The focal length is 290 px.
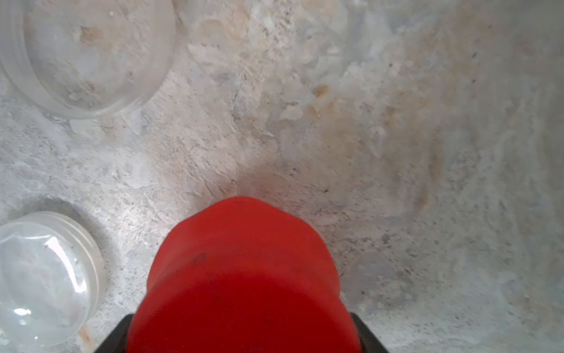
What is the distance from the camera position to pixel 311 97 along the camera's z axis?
0.367 feet

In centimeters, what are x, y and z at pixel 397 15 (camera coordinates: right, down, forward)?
(4.0, -5.3, 10.8)

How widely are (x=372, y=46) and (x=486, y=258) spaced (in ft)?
0.287

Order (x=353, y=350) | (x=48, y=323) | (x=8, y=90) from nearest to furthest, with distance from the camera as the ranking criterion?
(x=353, y=350) < (x=8, y=90) < (x=48, y=323)

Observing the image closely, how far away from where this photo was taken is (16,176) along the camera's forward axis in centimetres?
11.2

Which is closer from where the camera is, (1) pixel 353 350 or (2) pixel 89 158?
(1) pixel 353 350

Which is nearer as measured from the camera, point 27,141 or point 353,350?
point 353,350

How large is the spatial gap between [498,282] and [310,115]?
95 millimetres

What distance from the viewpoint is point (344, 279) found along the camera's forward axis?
0.416 ft

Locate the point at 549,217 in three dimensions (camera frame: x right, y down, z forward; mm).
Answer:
(96, 13, 125)

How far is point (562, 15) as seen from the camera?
11.1 centimetres

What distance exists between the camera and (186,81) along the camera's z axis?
0.354 ft

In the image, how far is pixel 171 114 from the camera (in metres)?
0.110

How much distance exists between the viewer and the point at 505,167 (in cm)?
12.0

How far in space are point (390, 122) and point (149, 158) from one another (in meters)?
0.096

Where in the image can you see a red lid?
[242,289]

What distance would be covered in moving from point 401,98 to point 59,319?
0.174 meters

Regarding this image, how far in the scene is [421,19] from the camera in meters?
0.108
